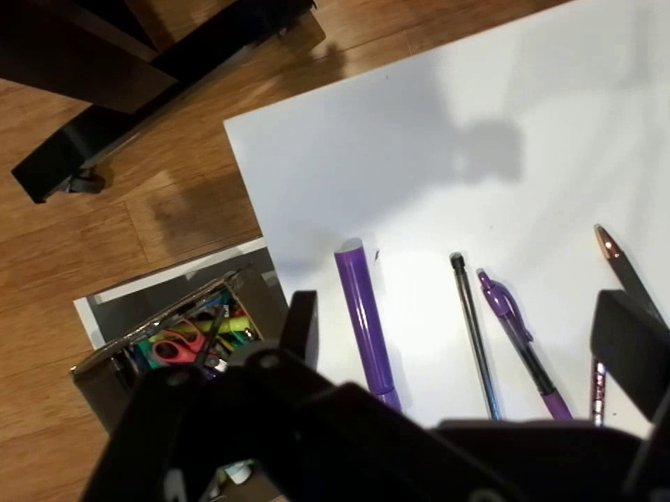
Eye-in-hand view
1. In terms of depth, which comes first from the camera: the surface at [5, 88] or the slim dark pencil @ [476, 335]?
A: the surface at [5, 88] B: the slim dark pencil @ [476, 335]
B: the slim dark pencil @ [476, 335]
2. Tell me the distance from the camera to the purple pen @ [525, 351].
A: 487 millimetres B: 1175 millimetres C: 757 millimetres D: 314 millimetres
D: 314 millimetres
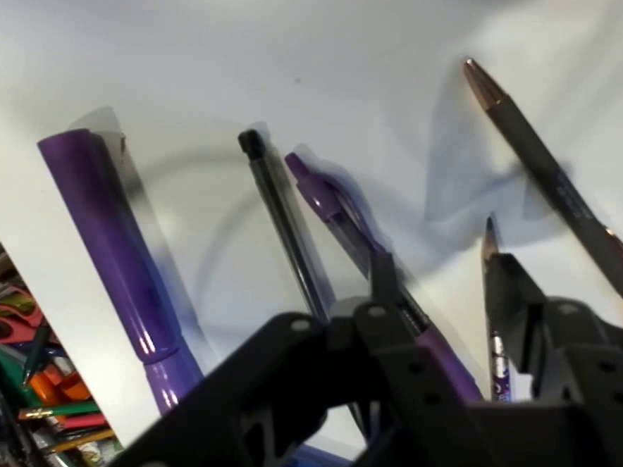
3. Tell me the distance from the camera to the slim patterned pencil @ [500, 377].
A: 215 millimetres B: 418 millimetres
A: 215 millimetres
